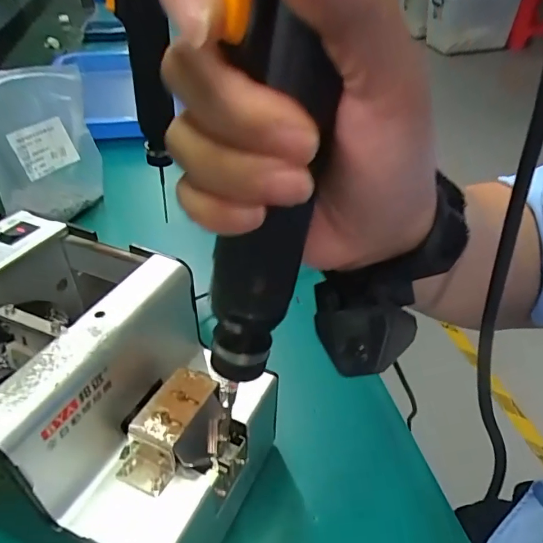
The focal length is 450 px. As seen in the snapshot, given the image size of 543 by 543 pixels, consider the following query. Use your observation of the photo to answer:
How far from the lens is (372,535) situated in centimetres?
28.5

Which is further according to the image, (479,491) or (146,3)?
(479,491)

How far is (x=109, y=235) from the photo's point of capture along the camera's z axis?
0.645m

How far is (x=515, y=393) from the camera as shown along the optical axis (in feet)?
3.619

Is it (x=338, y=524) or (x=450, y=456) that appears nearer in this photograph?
(x=338, y=524)

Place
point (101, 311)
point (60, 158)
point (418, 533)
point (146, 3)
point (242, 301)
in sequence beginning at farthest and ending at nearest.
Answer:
point (60, 158) > point (146, 3) > point (418, 533) > point (101, 311) > point (242, 301)

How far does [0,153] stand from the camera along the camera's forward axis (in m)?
0.496

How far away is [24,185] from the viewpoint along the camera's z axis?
520mm

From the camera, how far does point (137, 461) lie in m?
0.225

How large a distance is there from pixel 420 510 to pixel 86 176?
0.519m

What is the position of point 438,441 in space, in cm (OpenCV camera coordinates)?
(26.9, 27.3, 69.1)

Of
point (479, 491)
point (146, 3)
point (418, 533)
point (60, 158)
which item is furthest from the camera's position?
point (479, 491)

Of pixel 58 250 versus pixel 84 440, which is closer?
pixel 84 440

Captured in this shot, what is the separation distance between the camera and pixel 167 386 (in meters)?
0.236

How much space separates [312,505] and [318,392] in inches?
3.05

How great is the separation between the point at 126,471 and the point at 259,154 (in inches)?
6.89

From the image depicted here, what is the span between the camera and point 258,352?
0.594ft

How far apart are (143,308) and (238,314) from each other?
0.251ft

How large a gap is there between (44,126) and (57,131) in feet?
0.044

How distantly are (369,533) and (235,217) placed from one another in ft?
0.826

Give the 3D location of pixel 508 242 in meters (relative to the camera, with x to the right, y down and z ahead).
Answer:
(0.096, -0.011, 0.177)

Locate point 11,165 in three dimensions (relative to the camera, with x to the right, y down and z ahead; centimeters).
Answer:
(-28.0, -11.3, 50.6)

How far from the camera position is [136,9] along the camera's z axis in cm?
37.6
